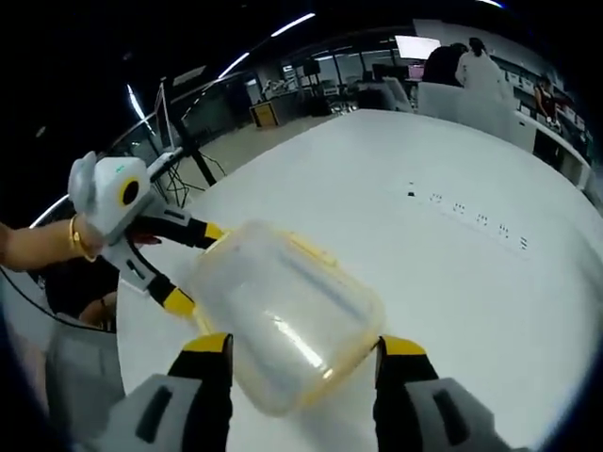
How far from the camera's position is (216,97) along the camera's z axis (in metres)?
3.833

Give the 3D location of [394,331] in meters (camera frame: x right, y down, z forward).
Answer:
(0.086, 0.084, 0.158)

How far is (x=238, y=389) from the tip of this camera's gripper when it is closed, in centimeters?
12.5

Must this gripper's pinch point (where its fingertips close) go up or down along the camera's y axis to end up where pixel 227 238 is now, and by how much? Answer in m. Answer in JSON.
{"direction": "up", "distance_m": 0.059}

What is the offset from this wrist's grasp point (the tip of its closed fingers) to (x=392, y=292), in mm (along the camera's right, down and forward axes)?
(81, -3, 58)

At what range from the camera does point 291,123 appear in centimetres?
372.1

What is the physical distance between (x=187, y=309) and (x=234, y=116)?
5667 mm

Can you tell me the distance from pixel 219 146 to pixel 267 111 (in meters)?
1.419

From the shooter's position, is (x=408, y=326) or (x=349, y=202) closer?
(x=408, y=326)

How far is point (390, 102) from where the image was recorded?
8.391 ft

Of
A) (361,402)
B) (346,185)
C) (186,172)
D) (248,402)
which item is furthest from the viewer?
(186,172)

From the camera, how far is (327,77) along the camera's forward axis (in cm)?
352.1

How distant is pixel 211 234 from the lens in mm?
211

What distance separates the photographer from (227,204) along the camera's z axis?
41.7 centimetres

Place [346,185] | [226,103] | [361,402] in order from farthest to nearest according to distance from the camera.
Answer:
1. [226,103]
2. [346,185]
3. [361,402]

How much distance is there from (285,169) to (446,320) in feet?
1.449

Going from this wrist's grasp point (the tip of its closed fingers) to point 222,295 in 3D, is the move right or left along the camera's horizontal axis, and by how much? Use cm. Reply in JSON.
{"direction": "left", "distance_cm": 8.8}

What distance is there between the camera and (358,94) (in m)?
2.906

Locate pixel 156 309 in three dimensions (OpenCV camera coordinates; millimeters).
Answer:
(-251, 117, 260)

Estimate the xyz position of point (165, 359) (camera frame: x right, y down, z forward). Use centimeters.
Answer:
(-19.1, 16.4, 19.1)

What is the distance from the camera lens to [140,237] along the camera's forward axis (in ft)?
0.593

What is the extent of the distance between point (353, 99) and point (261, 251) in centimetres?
427.5

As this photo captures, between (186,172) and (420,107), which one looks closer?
(420,107)

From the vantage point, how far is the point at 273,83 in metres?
3.590

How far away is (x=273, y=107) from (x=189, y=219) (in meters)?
4.347

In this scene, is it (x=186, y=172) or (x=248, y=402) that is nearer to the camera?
(x=248, y=402)

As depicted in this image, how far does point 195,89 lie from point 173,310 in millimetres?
5873
